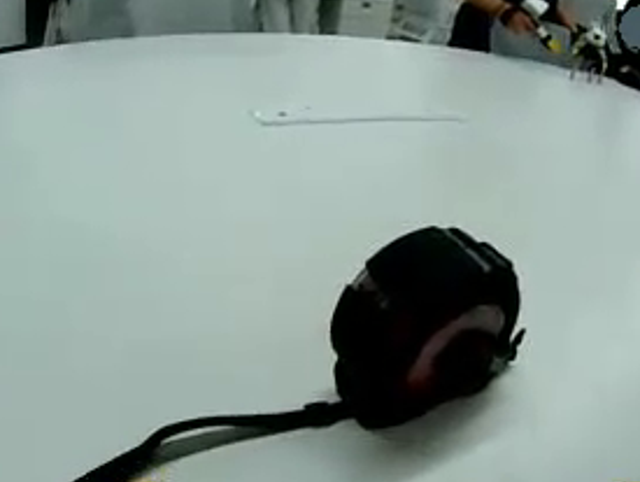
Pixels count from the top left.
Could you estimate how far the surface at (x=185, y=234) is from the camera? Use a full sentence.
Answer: The range from the camera to the surface at (x=185, y=234) is 34.6cm.
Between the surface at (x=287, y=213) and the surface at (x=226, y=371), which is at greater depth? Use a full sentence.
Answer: Between the surface at (x=226, y=371) and the surface at (x=287, y=213), the one that lies farther from the camera is the surface at (x=287, y=213).
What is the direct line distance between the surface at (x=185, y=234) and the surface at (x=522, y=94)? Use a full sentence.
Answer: Measured point to point, the surface at (x=185, y=234) and the surface at (x=522, y=94) are 83.8cm apart.
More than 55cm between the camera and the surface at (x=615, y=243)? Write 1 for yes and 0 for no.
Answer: 0
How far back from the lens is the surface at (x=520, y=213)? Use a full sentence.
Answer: The surface at (x=520, y=213) appears at a camera distance of 43.8cm.
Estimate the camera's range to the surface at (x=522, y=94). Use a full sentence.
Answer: Looking through the camera, the surface at (x=522, y=94) is about 93.7cm away.
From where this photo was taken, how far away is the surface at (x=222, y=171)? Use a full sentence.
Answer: From where the picture was taken, the surface at (x=222, y=171) is about 44.0cm away.
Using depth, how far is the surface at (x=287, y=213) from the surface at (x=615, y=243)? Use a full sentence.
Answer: Going straight from the surface at (x=287, y=213) to the surface at (x=615, y=243) covers 31.1cm.
